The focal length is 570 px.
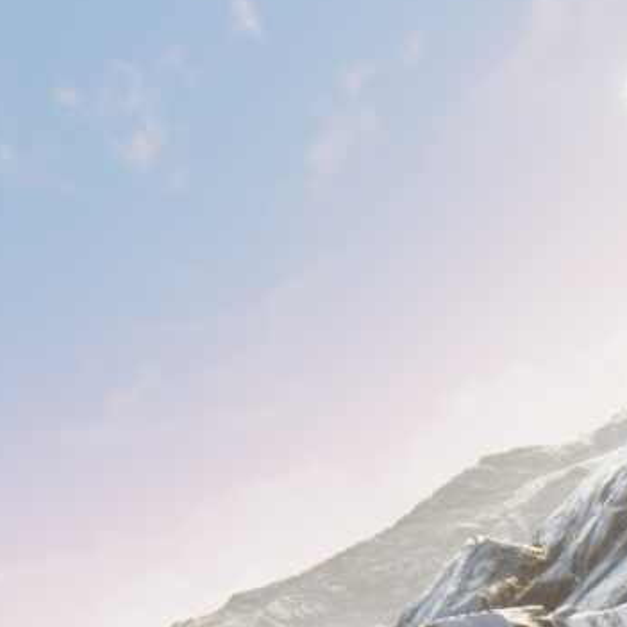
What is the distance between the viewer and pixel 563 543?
98.8 ft

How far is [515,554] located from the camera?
2958cm

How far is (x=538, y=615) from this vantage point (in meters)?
22.4

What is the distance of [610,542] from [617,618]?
12386 millimetres

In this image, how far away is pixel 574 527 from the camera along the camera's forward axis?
99.2 feet

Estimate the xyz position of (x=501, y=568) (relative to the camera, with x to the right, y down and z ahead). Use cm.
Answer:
(811, 1141, 2866)

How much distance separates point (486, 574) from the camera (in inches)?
1110

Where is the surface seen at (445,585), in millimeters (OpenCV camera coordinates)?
(5930, 12890, 30107)

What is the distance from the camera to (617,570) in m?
24.9

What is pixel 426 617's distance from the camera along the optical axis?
92.9 ft

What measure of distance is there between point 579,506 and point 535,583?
5.59 m

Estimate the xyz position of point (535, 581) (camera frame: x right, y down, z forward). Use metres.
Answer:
(9.28, 11.53, 27.84)

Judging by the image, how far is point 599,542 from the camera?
88.2 feet

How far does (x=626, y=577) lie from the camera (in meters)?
22.6
